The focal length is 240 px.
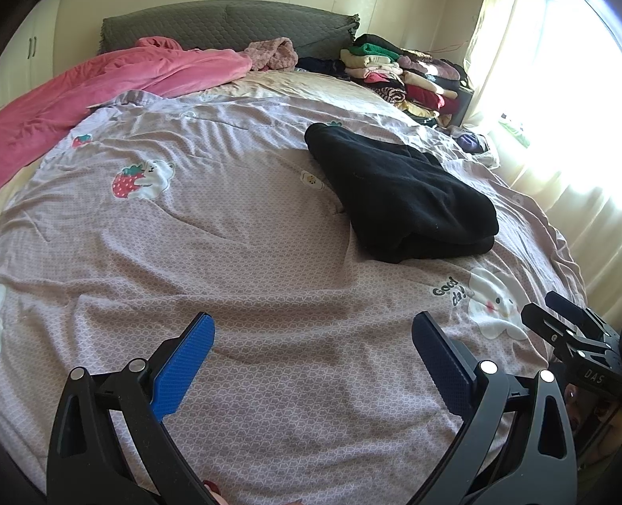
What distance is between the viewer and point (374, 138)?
45.2 cm

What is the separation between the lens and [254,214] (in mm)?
233

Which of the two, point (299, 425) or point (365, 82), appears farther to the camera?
point (365, 82)

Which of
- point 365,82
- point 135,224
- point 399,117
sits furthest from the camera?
point 365,82

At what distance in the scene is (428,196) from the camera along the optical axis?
0.203 meters

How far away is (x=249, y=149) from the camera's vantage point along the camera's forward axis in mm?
326

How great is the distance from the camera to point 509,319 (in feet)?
0.665

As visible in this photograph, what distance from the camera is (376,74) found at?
1.325 metres

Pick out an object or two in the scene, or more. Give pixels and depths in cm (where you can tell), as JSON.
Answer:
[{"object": "pink blanket", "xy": [93, 95]}, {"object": "folded black garment", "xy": [399, 198], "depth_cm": 19.6}, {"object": "bright curtained window", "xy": [569, 114]}, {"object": "grey headboard", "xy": [224, 24]}, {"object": "lilac bedspread", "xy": [232, 249], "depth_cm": 19.5}]

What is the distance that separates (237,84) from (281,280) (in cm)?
94.4

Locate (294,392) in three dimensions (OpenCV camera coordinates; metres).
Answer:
(-0.010, 0.084, 0.130)

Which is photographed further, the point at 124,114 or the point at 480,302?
the point at 124,114

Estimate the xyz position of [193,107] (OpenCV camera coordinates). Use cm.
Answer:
(-24.5, -30.0, 40.0)

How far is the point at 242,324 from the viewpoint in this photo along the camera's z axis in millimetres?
151

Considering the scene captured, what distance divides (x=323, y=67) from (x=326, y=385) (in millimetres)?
1976

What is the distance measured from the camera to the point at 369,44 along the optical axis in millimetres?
1262

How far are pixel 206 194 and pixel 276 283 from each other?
0.133 metres

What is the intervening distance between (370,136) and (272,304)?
1.415 ft
